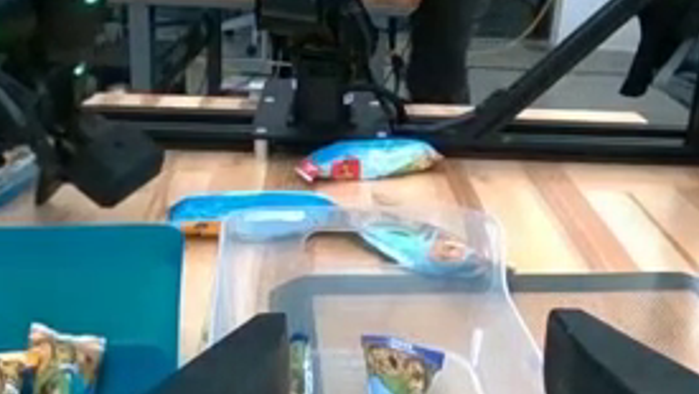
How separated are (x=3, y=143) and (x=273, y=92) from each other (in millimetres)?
311

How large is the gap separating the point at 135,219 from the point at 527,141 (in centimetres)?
37.3

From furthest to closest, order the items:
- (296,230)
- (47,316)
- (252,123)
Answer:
(252,123) → (296,230) → (47,316)

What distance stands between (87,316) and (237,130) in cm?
36.4

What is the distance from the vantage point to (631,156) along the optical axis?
77.6cm

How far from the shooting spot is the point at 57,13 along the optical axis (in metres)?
0.489

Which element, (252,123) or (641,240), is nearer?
(641,240)

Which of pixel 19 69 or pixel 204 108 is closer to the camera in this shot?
pixel 19 69

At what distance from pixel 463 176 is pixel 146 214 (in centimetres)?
27.5

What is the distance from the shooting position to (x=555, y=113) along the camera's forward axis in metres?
0.856

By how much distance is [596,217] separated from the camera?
645 mm

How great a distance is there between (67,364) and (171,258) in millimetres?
77

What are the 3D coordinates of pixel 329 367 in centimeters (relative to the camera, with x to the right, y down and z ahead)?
(-1.1, 9.1, 43.8)

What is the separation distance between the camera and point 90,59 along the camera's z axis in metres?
0.536

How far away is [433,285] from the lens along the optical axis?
0.529 metres

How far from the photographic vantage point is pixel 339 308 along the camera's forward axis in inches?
19.55

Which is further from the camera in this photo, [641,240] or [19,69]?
[641,240]

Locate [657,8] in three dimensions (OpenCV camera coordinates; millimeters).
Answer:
(326, -200, 874)

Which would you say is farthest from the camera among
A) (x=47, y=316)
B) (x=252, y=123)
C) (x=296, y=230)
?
(x=252, y=123)

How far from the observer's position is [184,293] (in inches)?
19.81

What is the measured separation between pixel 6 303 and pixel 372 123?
0.408m

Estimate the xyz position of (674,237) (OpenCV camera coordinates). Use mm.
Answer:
(243, 31, 614)

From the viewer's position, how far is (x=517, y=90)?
0.755 metres
